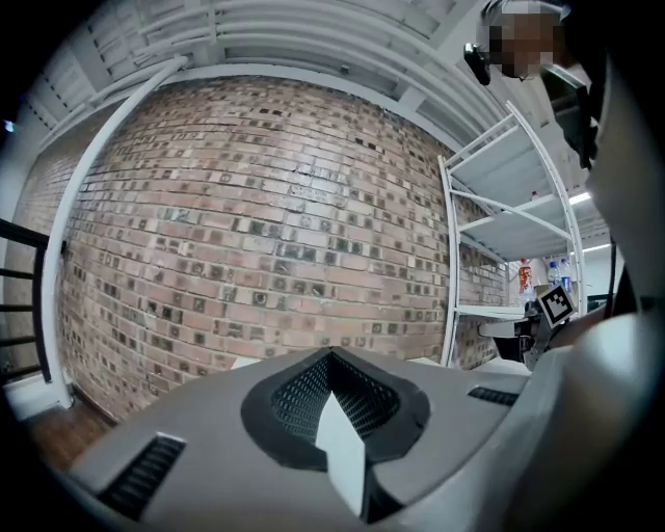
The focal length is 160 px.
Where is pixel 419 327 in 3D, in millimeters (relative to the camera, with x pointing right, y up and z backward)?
(407, -303, -658)

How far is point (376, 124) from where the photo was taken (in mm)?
783

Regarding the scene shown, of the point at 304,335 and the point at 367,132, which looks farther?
the point at 367,132

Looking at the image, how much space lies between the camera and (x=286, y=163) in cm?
59.0

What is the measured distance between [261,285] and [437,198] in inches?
41.48

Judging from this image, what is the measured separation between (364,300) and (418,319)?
307 millimetres

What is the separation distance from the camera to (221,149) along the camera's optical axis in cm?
51.8

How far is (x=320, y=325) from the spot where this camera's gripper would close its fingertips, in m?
0.467

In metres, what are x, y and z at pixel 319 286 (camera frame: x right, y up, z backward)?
(-0.049, -0.081, -0.560)

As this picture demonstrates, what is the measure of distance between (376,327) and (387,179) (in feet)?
2.335

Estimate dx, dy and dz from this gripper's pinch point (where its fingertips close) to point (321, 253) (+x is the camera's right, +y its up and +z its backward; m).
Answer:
(-0.051, 0.094, -0.469)

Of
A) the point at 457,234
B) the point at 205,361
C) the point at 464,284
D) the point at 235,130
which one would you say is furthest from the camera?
the point at 464,284

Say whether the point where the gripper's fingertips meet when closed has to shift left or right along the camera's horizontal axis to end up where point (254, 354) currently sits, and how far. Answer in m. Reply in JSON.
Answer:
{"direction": "left", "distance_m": 0.281}

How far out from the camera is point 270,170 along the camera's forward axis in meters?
0.568

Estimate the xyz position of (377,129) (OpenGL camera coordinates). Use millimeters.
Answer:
(275, 834, -776)

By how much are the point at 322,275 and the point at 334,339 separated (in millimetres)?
240

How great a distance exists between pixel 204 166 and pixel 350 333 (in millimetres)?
917

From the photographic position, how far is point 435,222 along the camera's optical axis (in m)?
0.778

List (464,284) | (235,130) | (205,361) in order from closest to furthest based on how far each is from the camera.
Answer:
(205,361)
(235,130)
(464,284)

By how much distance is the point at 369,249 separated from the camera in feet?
2.086

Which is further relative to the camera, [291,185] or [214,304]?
[291,185]

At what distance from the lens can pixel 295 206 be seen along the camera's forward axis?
1.892 ft

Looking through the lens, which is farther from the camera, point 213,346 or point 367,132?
point 367,132

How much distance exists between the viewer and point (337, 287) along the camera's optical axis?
22.74 inches

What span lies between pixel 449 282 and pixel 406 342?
1.377ft

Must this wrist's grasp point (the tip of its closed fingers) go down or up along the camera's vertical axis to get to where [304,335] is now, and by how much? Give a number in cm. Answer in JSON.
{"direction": "down", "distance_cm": 19.9}

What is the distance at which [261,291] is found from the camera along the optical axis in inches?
19.80
